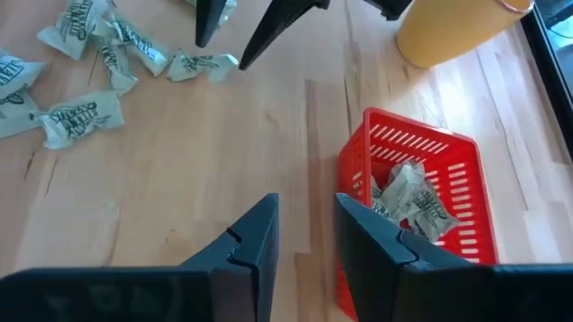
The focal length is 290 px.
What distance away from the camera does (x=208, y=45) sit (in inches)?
9.65

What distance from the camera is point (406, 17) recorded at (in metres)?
0.318

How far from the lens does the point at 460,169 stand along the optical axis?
24.5 cm

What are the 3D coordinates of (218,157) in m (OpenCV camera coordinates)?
(-0.050, -0.002, 0.216)

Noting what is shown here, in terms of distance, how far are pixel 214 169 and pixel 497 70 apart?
41.9cm

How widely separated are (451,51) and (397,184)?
182mm

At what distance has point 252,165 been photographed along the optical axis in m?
0.224

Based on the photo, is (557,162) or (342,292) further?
(557,162)

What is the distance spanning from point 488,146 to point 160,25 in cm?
36.7

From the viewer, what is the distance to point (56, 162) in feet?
0.579

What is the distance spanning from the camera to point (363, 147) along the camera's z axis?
201 mm

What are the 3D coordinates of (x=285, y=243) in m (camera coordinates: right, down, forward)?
(0.000, 0.061, 0.212)

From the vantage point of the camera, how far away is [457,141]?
0.788ft

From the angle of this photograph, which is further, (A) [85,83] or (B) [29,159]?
(A) [85,83]

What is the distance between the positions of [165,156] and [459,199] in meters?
0.233

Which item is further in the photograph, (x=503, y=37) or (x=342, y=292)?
(x=503, y=37)

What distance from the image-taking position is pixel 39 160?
0.569ft

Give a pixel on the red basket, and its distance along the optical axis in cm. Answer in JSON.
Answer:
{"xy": [466, 187], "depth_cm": 23.8}
